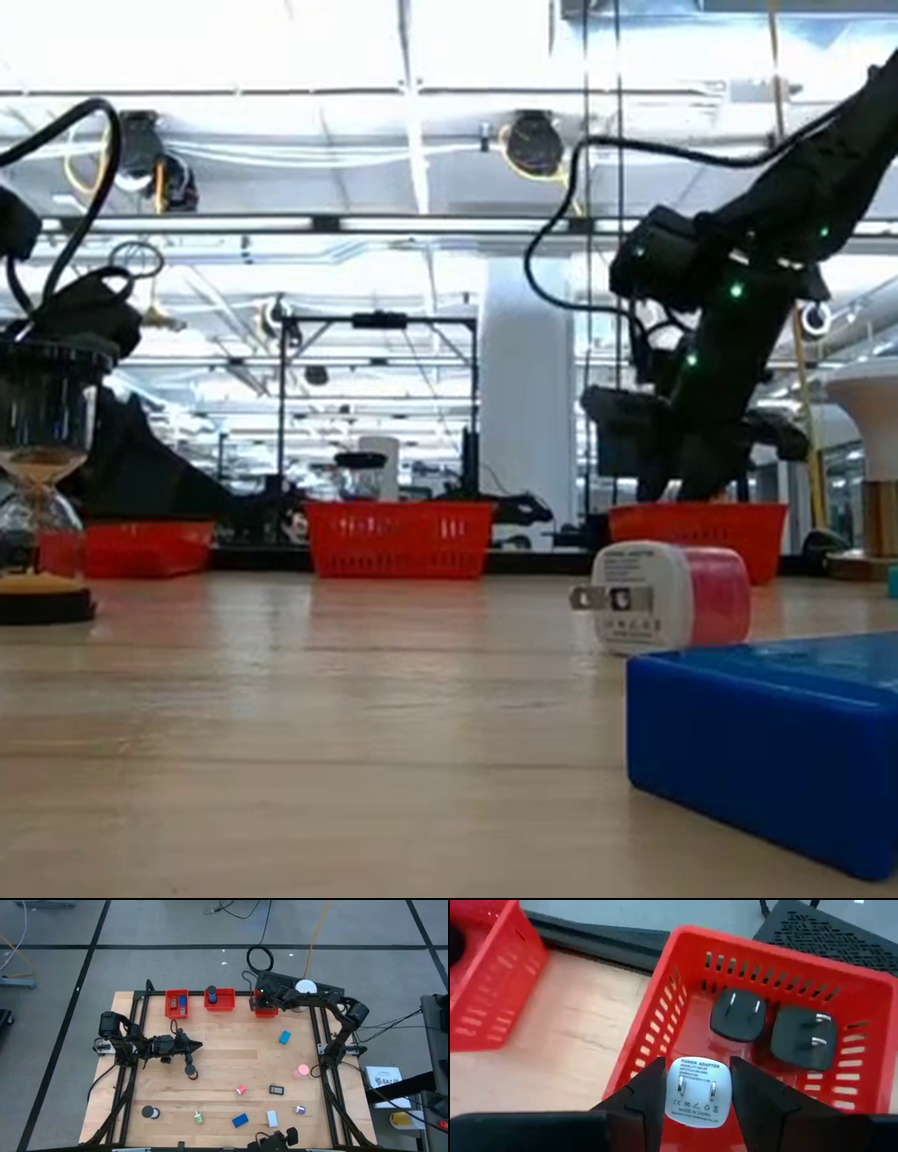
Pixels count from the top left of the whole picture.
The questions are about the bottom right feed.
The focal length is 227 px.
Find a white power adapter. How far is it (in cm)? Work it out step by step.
Position in the image: (696, 1090)
Edge pixels: (696, 1127), (701, 1058)
Apparent size = √((701 − 696)² + (1127 − 1058)²) = 69 px
Actual size ≈ 2.8 cm
Depth = focal length × actual size ÷ apparent size = 227 × 2.8 ÷ 69 = 9.2 cm
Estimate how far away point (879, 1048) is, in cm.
9.7
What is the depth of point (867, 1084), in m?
0.097
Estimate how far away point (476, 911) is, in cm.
16.5
